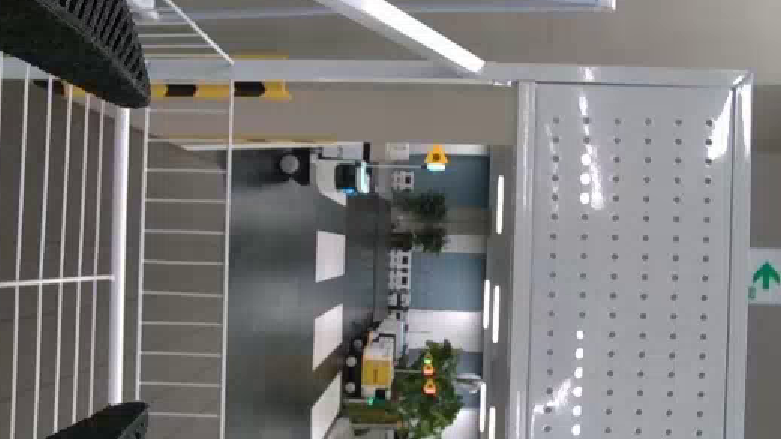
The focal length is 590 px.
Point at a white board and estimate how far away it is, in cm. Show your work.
Pixel: (640, 348)
Edges: (511, 348), (743, 356)
Size in pixels = √((743 - 511)² + (356 - 348)²) = 232 px
Actual size ≈ 19.2 cm
Distance = focal length · actual size / size in pixels = 590 · 19.2 / 232 = 48.8 cm
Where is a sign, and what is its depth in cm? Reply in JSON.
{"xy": [771, 277], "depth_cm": 232.3}
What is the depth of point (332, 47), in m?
1.537
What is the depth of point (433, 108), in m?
1.750
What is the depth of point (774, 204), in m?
2.275
